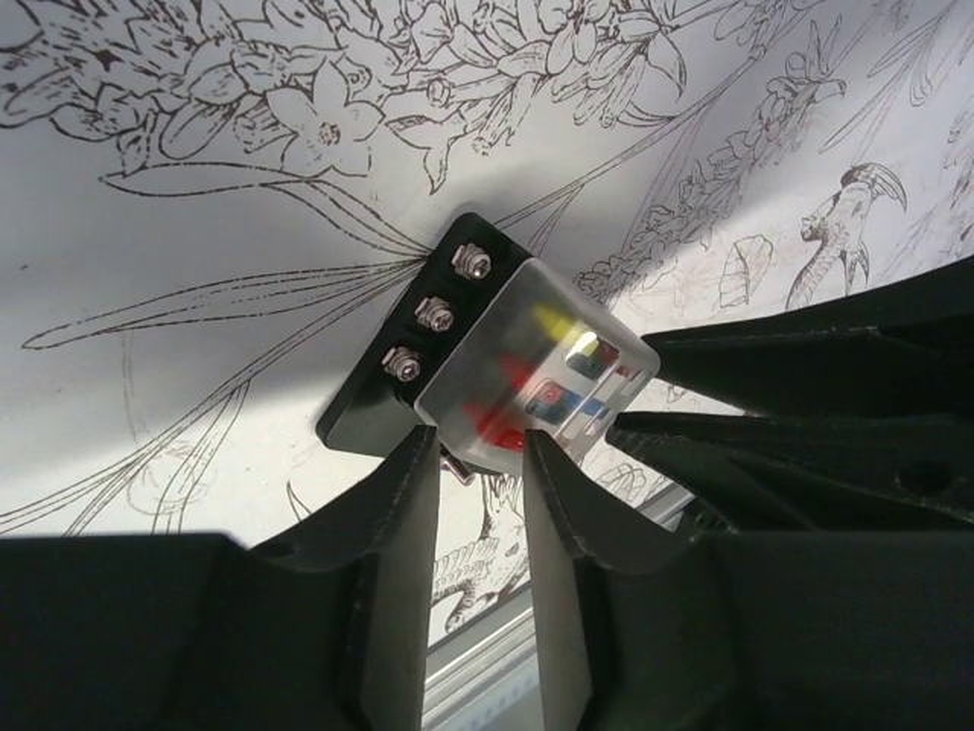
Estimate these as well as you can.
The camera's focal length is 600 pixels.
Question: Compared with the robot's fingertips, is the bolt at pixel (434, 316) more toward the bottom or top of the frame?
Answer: Top

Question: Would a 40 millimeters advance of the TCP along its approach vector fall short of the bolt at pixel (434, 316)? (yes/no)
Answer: No

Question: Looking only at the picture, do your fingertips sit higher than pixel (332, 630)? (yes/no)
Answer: Yes

